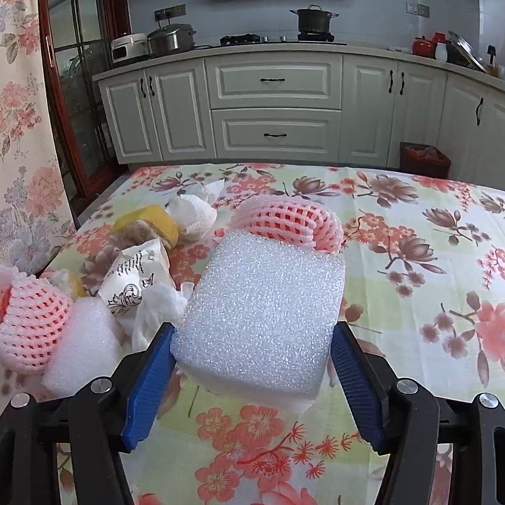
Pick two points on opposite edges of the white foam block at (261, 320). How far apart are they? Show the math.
Real span ≈ 5.9 cm
Opposite edges: (189, 301), (331, 339)
Span in pixels = sqrt((331 - 189)^2 + (339 - 301)^2) = 147 px
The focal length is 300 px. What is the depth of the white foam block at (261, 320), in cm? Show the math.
Distance from the camera = focal length * real span / span in pixels = 300 * 5.9 / 147 = 12.0 cm
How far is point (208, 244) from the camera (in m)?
0.323
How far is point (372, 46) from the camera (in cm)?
146.5
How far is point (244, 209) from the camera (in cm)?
27.2
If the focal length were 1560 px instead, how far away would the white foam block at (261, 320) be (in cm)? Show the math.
Distance from the camera = focal length * real span / span in pixels = 1560 * 5.9 / 147 = 62.6 cm
